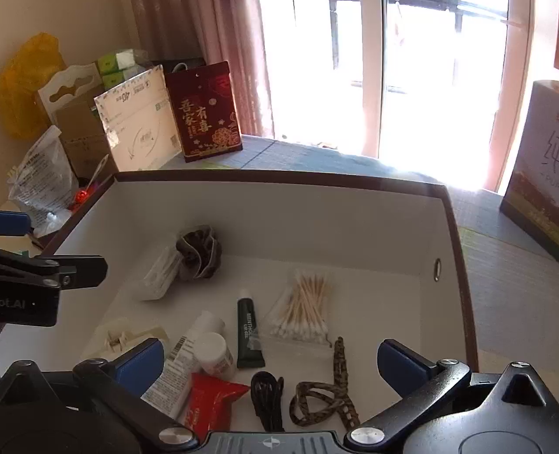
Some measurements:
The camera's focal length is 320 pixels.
What's the camera's distance to the surface at (412, 92) in centimeters? Leave out the unit. 137.2
Give the 3D distance separating the surface at (348, 52) and the surface at (130, 27). Answer in centimeters. Leave out the unit. 125.6
How far from the surface at (331, 426) is the surface at (412, 92) in centimeters? Leave out the unit. 152.1
Which is more close to camera, the surface at (348, 52) or the surface at (166, 296)? surface at (166, 296)
i need the depth for the surface at (331, 426)
Answer in centimeters. Leave out the unit. 22.6
Let me check the distance from the surface at (166, 296) to the surface at (62, 187). Answer in centimeters. Leave out the unit. 91.6
What's the z-distance of the surface at (130, 27) from the camera in centimeters? Leave out the unit. 153.7
